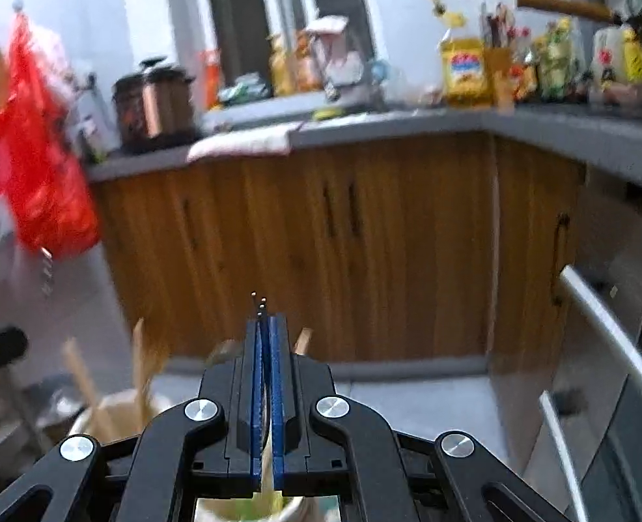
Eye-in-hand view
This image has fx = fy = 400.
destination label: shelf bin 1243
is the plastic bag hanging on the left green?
no, it's red
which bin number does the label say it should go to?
bin 1243
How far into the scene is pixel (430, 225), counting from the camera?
about 100.5 centimeters
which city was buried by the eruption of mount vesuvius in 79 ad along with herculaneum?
pompeii was buried by that eruption.
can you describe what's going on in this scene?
it's a kitchen seen from just behind a black and blue gripper, with brown cabinets under a grey counter. the counter is cluttered with bottles, a dark pot-like appliance and other kitchen items, and a red plastic bag hangs on the left. some wooden utensils stick up from containers near the gripper.
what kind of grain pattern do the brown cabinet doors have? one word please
wood
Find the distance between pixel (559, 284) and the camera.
about 55.5 centimeters
